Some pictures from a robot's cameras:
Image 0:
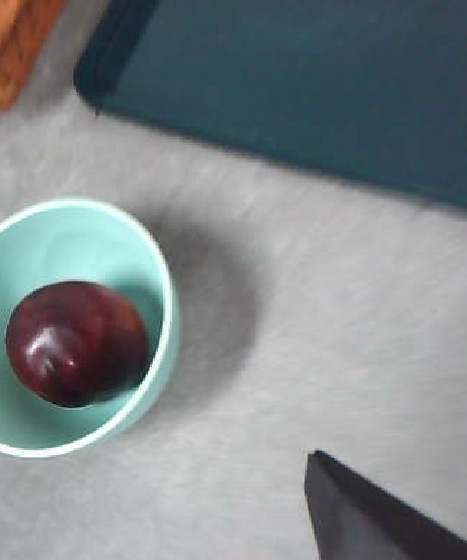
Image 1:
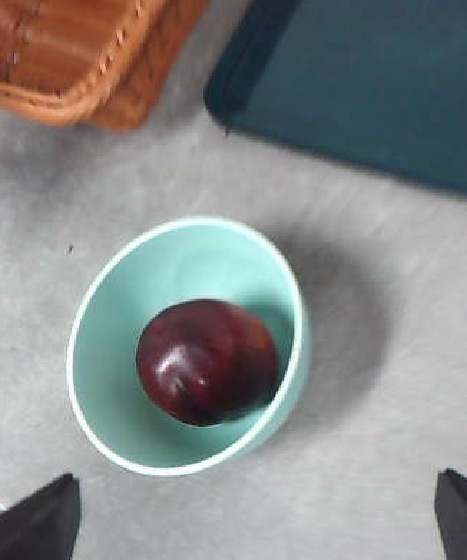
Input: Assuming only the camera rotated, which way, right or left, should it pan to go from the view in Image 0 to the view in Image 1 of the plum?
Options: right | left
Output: left
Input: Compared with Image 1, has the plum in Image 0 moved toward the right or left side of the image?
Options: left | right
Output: left
